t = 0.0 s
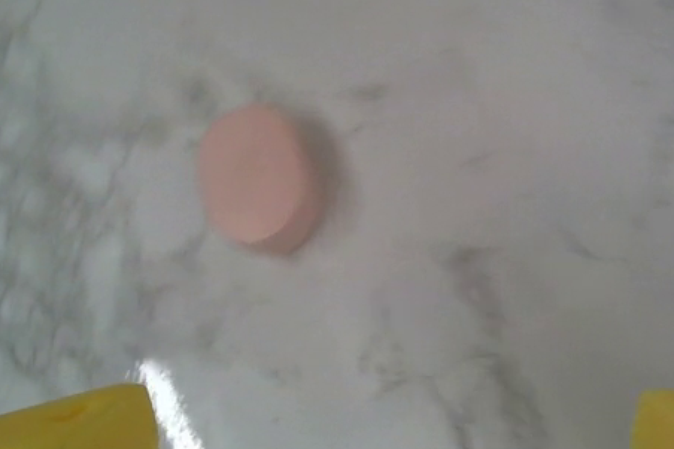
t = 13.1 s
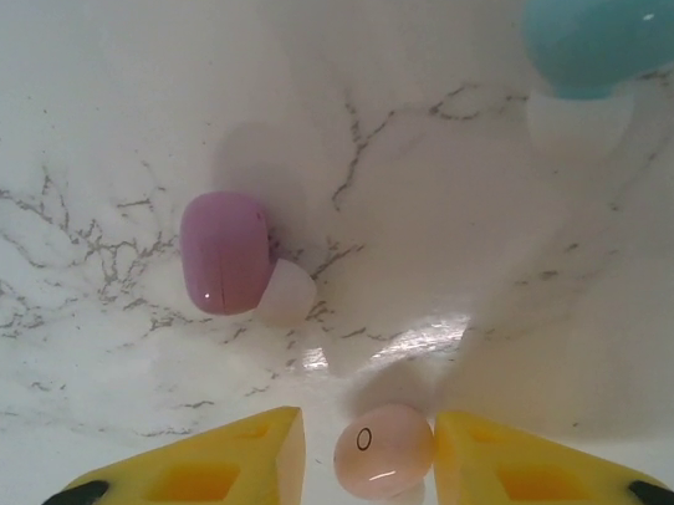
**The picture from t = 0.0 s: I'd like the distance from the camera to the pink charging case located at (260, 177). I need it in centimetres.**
The depth at the pink charging case located at (260, 177) is 22.0cm.

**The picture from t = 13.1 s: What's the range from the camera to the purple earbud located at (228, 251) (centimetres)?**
In camera coordinates, the purple earbud located at (228, 251) has a depth of 7.7cm.

